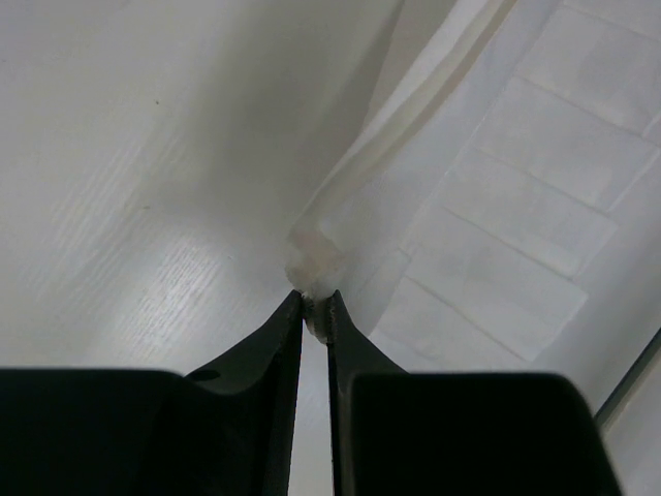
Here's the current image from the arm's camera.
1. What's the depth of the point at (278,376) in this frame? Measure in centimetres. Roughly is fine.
7
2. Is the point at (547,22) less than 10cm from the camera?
no
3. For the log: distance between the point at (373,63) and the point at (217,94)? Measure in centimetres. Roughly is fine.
10
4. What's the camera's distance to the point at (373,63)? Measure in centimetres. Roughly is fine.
26
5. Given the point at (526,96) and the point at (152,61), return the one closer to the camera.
point at (152,61)
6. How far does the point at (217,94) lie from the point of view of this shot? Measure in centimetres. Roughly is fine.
24
